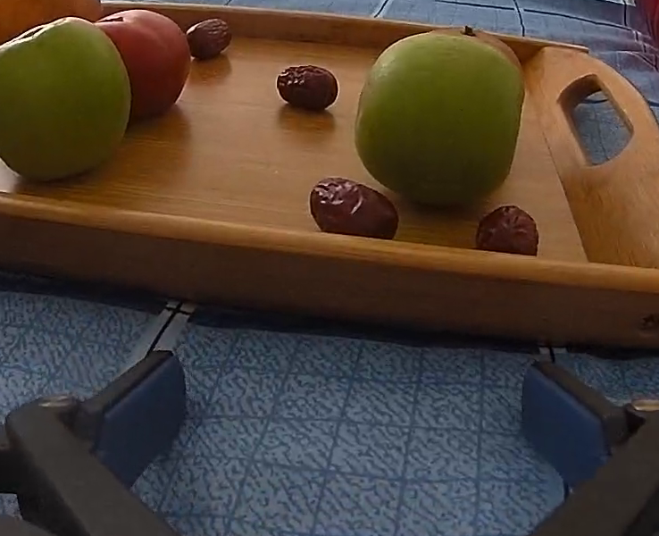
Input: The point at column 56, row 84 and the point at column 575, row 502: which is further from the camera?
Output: the point at column 56, row 84
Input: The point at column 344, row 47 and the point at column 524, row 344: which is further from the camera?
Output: the point at column 344, row 47
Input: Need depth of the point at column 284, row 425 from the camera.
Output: about 0.160 m
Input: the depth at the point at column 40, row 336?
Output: about 0.180 m
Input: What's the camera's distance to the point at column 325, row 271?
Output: about 0.183 m
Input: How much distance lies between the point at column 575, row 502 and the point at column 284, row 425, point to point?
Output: about 0.101 m
